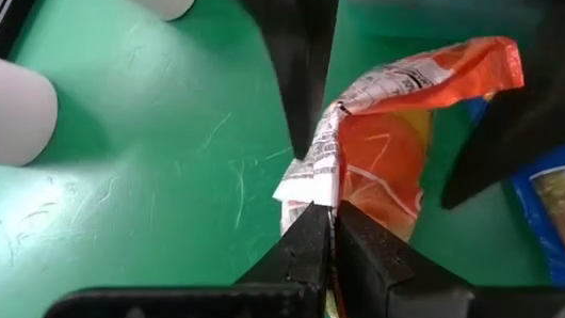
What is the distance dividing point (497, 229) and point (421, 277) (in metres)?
0.16

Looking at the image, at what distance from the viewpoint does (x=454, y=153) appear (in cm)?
19.9

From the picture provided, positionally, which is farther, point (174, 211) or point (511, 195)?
point (174, 211)

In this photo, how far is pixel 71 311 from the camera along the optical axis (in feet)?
0.12

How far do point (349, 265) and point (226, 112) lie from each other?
0.20 m

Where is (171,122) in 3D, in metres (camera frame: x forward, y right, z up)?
(0.283, -0.090, 0.030)

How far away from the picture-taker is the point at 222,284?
24.5cm

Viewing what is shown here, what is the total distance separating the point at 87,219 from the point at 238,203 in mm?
144

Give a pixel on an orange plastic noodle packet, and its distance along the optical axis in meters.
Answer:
(388, 156), 0.125 meters

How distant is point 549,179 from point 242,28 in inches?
8.89

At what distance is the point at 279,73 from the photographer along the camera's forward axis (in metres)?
0.11

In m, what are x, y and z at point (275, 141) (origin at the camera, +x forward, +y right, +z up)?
(0.246, -0.005, 0.013)

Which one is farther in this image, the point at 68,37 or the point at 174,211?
the point at 68,37

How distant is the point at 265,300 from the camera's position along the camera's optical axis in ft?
0.12

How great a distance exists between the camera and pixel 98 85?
0.32 m

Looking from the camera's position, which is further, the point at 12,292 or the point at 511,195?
the point at 12,292

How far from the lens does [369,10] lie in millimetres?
196

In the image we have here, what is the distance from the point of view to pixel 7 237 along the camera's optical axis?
1.095ft
